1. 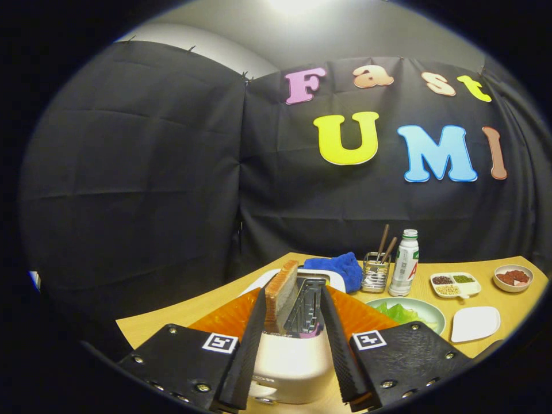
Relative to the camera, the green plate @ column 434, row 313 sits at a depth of 21.5cm.
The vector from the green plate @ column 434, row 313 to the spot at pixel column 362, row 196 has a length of 63.3cm.
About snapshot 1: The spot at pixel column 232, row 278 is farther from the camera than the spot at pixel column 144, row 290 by 45.5cm.
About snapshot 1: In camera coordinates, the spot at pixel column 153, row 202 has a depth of 72.6cm.
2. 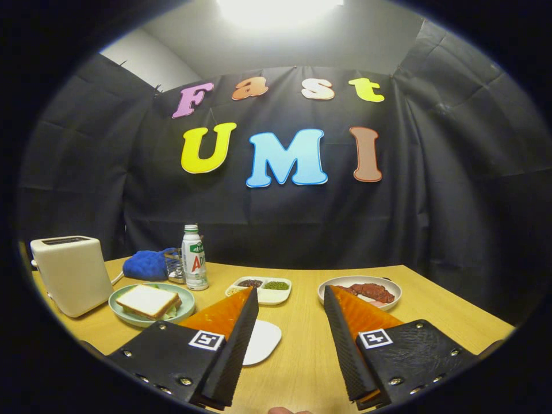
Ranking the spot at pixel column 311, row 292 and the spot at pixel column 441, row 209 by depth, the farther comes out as the spot at pixel column 441, row 209.
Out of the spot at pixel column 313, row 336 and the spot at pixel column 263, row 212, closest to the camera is the spot at pixel column 313, row 336.
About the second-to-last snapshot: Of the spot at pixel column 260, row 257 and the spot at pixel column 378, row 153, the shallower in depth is the spot at pixel column 378, row 153.
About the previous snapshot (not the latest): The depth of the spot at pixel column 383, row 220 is 71.6cm.
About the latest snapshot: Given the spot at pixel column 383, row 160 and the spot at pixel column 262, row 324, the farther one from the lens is the spot at pixel column 383, row 160.
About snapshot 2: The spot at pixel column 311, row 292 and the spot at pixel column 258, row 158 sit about 67.3cm from each other.
